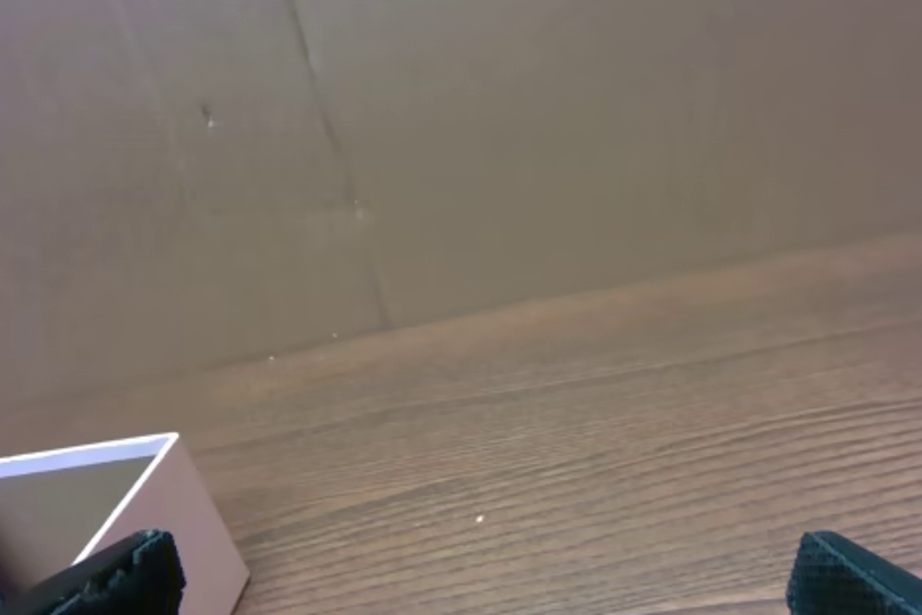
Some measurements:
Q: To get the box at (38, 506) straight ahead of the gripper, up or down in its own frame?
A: Down.
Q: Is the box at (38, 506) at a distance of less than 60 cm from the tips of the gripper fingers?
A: Yes.
